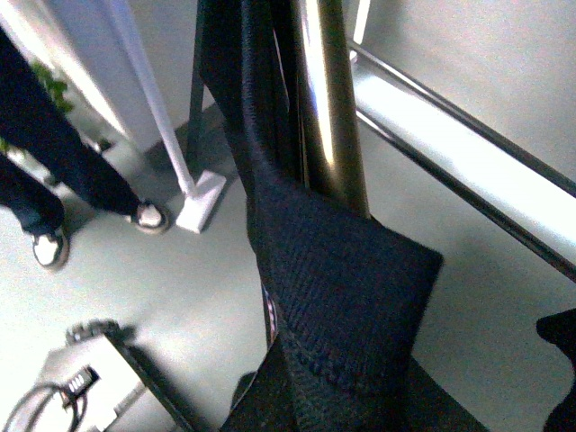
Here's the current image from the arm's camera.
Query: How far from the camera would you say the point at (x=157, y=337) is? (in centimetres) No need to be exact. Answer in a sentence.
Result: Looking through the camera, the point at (x=157, y=337) is about 102 cm away.
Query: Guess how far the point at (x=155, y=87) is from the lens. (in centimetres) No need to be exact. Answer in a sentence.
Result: The camera sees the point at (x=155, y=87) at a depth of 88 cm.
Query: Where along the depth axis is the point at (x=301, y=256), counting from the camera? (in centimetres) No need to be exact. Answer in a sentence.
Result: The point at (x=301, y=256) has a depth from the camera of 6 cm.
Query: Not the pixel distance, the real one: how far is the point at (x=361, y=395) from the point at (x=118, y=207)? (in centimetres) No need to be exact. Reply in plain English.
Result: Straight-line distance, the point at (x=361, y=395) to the point at (x=118, y=207): 119 cm.
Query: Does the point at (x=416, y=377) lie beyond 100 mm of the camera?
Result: no
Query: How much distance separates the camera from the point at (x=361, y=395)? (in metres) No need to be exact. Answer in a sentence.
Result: The point at (x=361, y=395) has a depth from the camera of 0.06 m.
